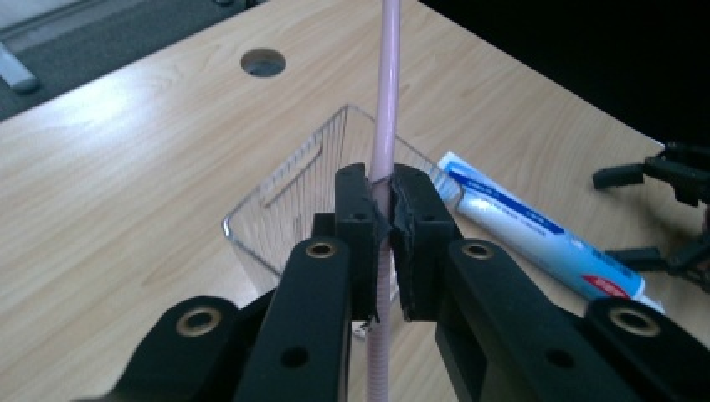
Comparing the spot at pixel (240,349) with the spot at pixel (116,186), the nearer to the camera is the spot at pixel (240,349).
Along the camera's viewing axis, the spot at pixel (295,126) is 14.1 in out.
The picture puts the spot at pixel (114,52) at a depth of 47.8 in.
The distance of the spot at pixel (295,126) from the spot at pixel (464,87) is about 8.1 in.
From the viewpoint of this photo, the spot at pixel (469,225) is 12.9 in away.
